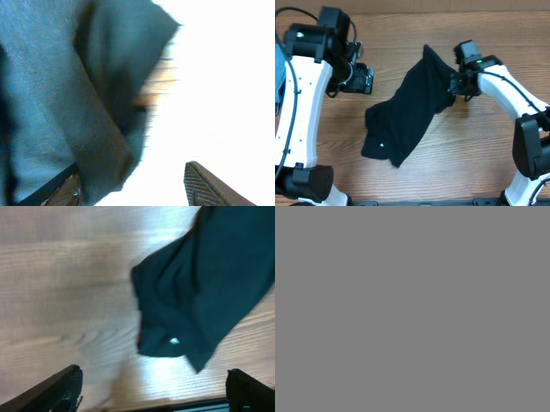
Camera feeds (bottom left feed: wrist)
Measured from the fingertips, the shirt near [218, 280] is 10.3 in away.
